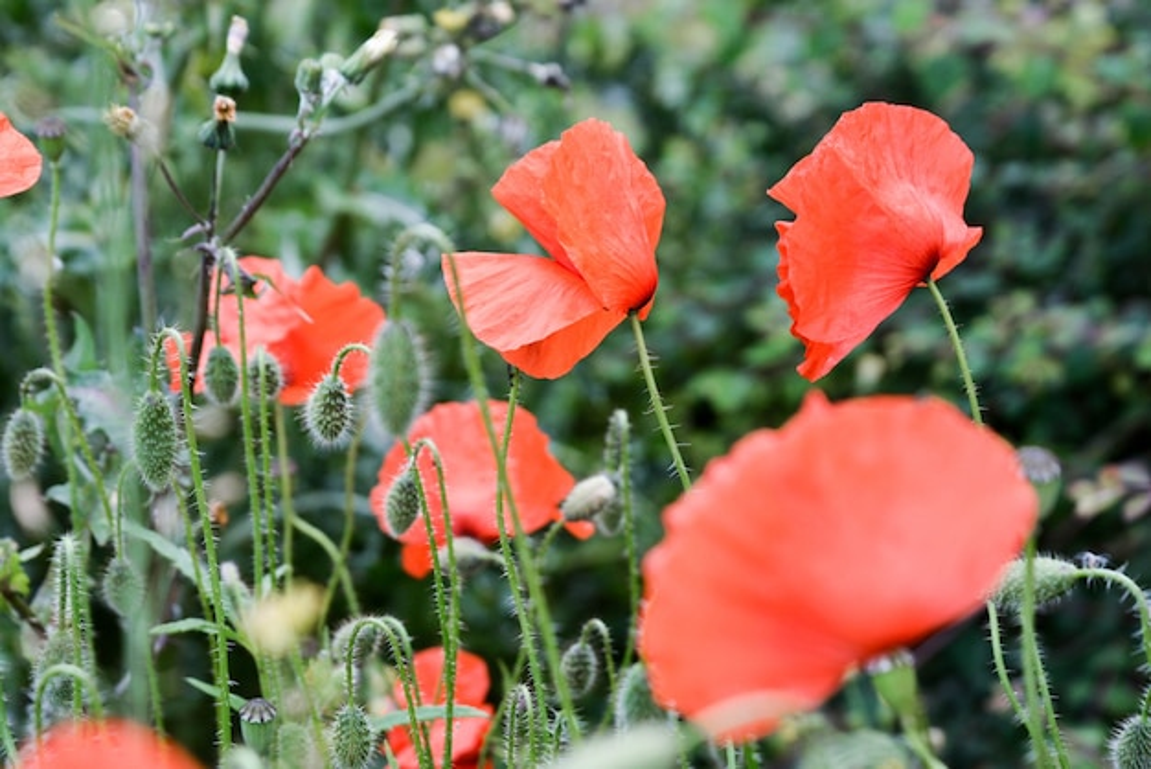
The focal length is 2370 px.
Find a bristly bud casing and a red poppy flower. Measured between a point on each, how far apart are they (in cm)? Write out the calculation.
Bristly bud casing: at (155, 440), depth ≈ 46.3 cm
Red poppy flower: at (824, 554), depth ≈ 33.3 cm
Difference in the image plane ≈ 11.8 cm
Depth difference = 46.3 − 33.3 = 13.0 cm
Distance = √(difference in the image plane² + depth difference²) = √(11.8² + 13.0²) = 17.6 cm
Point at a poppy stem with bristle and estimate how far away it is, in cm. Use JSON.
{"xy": [659, 403], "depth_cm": 42.9}
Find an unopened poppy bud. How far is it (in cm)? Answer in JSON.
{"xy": [398, 378], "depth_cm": 42.4}
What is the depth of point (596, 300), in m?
0.454
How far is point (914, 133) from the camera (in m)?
0.460
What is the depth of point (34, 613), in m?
0.533
